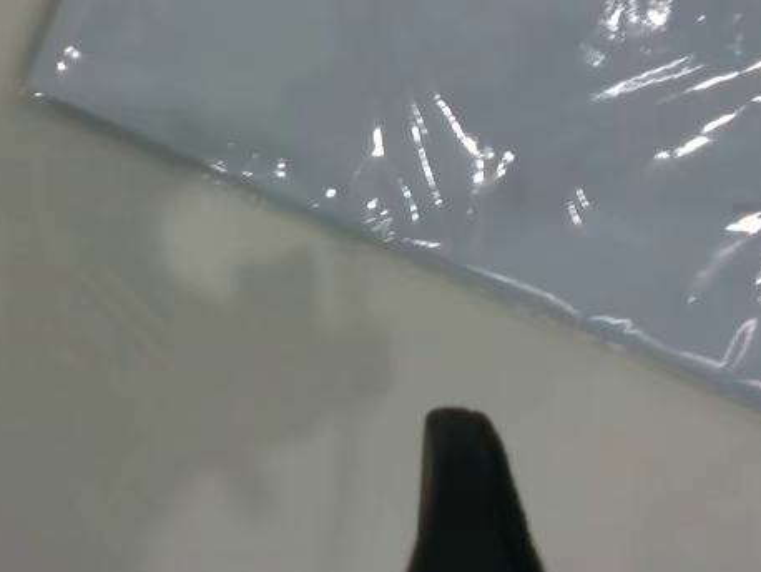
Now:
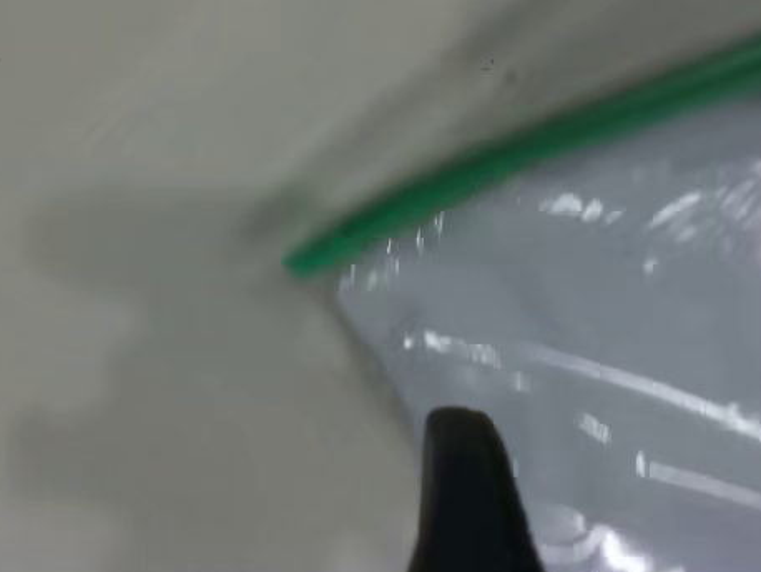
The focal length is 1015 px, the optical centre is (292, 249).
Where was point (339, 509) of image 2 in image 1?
[199, 446]
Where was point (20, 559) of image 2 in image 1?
out of view
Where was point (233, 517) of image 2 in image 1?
[94, 425]
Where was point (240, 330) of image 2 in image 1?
[157, 246]
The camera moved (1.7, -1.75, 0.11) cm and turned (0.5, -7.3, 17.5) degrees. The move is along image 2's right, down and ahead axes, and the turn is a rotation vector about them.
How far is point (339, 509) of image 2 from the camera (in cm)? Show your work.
Match in image 1: (199, 446)
Lens distortion: small
Corrected for the turn = (199, 446) rotated by (-0.5, 7.3, -17.5) degrees = (392, 454)
Disparity in y = 454 − 509 = -55 px
Pixels from centre = 454 − 249 = 205 px
Depth = (focal length × move down − pixels from centre × move ahead) / disparity = (1015 × (-1.75) − 205 × 0.11) / (-55) = (-1776.25 − 22.55) / (-55) = -1798.8 / (-55) = 32.7 cm
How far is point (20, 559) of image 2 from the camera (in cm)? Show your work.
Match in image 1: out of view, so can't triangulate
Depth by eye ≈ 32.1 cm
